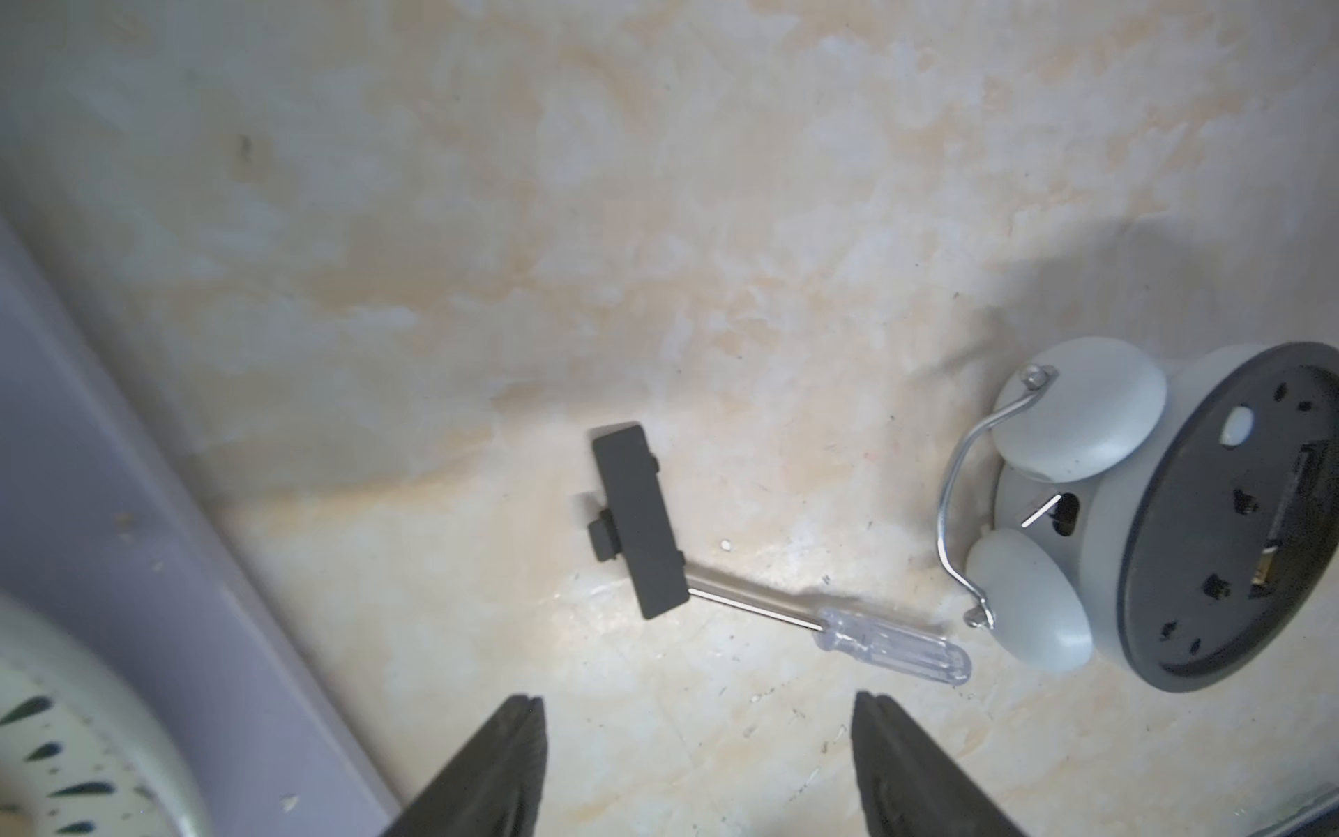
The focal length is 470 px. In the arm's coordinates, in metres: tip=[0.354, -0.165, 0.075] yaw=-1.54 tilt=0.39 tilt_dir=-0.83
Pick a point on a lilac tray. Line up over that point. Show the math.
Lilac tray: at (230, 716)
Spot straight below the gripper: (630, 572)
Gap right in the image: about -0.109 m
Gap up in the image: about -0.026 m
Image right, in the arm's axes = (cos(yaw), sin(yaw)) = (cos(-1.54), sin(-1.54)) = (0.031, -1.000)
Image up, in the arm's axes = (-sin(yaw), cos(yaw)) = (1.000, 0.031)
Move = gap right * image right + gap up * image up = -0.109 * (0.031, -1.000) + (-0.026) * (1.000, 0.031) = (-0.029, 0.108) m
Goal = tip + move = (0.354, -0.165) + (-0.029, 0.108) = (0.325, -0.057) m
Length of the move = sqrt((-0.029)^2 + 0.108^2) = 0.112 m
Already lined up (within 0.02 m)? 0.112 >= 0.02, so no
